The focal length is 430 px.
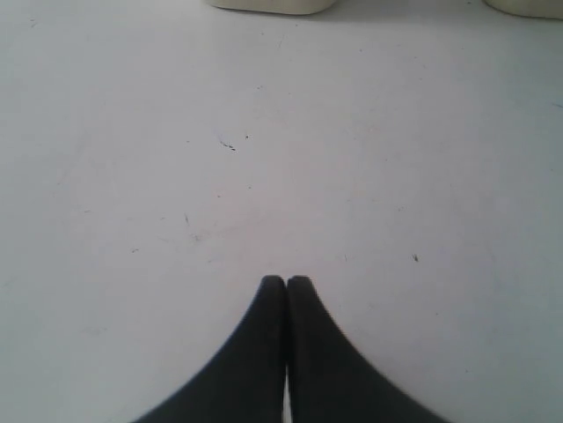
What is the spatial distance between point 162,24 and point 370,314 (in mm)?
352

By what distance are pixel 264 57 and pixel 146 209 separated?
194 mm

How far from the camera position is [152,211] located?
0.897 feet

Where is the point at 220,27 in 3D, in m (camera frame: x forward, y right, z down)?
(0.433, -0.059, -0.163)

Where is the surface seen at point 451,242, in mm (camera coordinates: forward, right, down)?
(262, 103, 31)

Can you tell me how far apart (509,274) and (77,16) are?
44.7 cm

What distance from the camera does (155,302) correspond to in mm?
232

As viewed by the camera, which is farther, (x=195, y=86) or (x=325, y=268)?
(x=195, y=86)

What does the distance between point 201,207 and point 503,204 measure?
0.196m

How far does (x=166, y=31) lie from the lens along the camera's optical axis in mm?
427

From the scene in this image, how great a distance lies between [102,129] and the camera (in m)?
0.326

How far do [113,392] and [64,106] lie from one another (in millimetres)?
232

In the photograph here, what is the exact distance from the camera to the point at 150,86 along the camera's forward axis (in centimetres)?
36.4

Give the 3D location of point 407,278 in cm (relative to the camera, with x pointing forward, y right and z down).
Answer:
(24.5, 7.2, 4.8)

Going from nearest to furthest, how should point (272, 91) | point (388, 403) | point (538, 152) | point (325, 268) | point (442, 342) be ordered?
point (388, 403), point (442, 342), point (325, 268), point (538, 152), point (272, 91)

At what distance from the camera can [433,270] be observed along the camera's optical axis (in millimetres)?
248

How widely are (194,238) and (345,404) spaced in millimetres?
206

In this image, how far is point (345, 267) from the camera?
0.815 feet

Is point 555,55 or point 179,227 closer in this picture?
point 179,227

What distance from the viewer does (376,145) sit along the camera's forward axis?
1.049 ft

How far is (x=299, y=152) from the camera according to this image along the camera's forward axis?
313 millimetres

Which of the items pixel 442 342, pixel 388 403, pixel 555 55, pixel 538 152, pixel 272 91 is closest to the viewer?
pixel 388 403

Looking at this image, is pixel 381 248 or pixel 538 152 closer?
pixel 381 248
